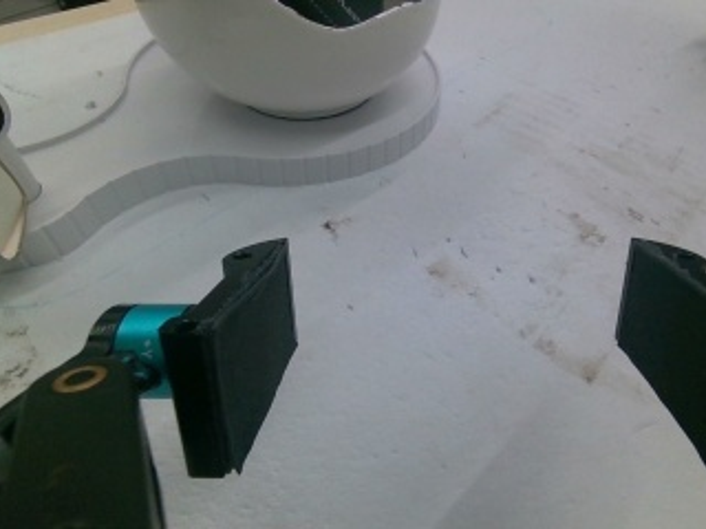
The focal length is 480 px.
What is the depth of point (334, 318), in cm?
17.4
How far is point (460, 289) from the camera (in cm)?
18.9
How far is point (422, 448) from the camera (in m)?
0.146
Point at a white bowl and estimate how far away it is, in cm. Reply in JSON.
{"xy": [298, 69], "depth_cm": 18.9}
